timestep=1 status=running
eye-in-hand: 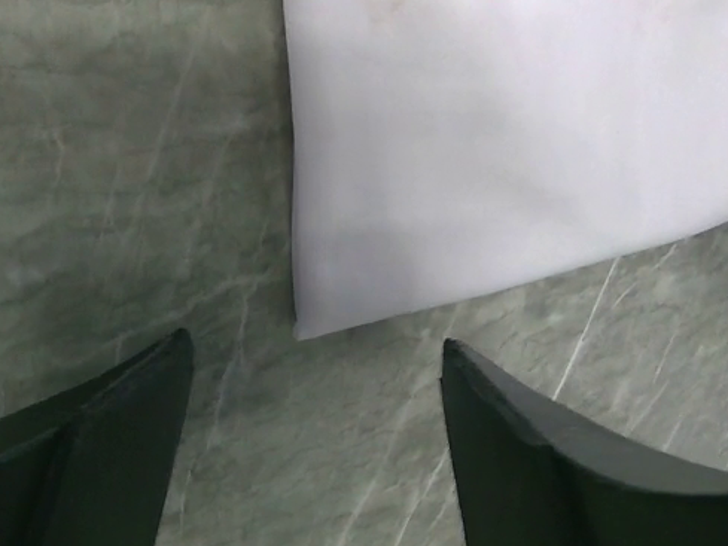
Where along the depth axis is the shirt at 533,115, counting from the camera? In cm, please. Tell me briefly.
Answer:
Estimated at 18.7 centimetres.
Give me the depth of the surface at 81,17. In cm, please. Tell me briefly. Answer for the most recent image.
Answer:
Looks like 11.7 centimetres.
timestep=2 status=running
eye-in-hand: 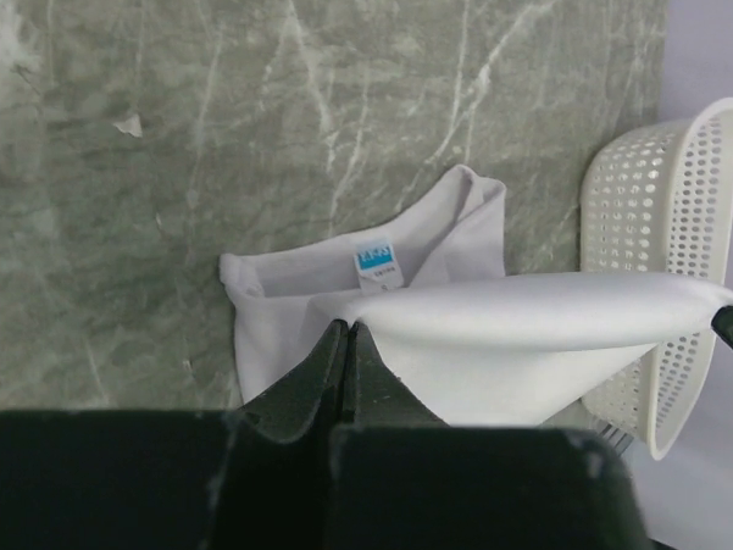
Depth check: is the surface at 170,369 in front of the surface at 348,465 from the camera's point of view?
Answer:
No.
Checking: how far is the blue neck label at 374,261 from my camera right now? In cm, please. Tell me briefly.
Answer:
Somewhere near 27.5 centimetres.
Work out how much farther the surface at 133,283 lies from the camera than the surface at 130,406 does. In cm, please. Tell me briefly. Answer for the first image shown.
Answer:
by 3.6 centimetres
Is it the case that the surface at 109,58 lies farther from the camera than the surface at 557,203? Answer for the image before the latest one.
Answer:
No.
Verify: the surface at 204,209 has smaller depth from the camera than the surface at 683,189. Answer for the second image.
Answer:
Yes.
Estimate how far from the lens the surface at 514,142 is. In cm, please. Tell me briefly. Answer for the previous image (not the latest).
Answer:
Roughly 18.6 centimetres from the viewpoint.
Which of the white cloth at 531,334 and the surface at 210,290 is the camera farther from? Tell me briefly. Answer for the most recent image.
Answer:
The surface at 210,290 sits farther back.
